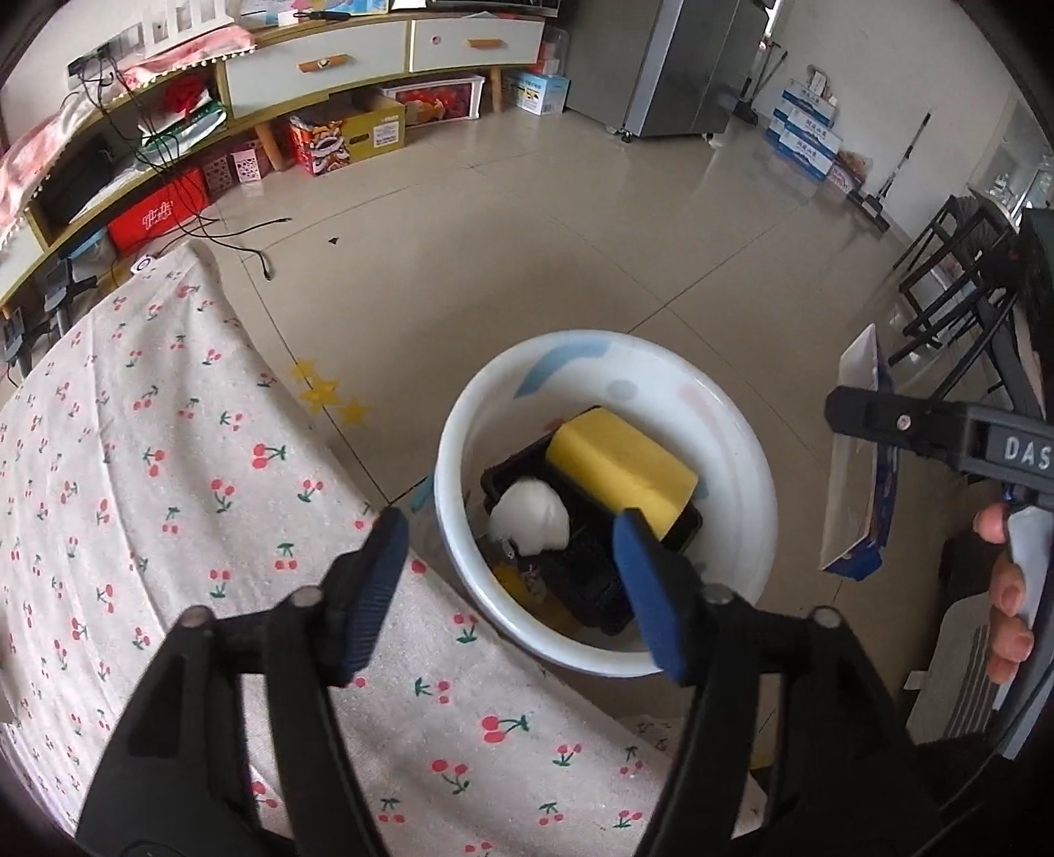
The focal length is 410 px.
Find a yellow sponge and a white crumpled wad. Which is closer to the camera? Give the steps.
Yellow sponge: at (618, 468), depth ≈ 22.1 cm
White crumpled wad: at (531, 518), depth ≈ 19.7 cm
Comparison: 19.7 < 22.1
Closer to the camera: white crumpled wad
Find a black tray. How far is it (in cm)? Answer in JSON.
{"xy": [593, 580], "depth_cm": 20.8}
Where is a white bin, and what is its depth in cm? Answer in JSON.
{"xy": [745, 461], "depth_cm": 21.6}
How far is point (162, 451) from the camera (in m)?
0.145
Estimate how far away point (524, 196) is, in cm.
83.7
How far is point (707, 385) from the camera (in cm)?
23.2
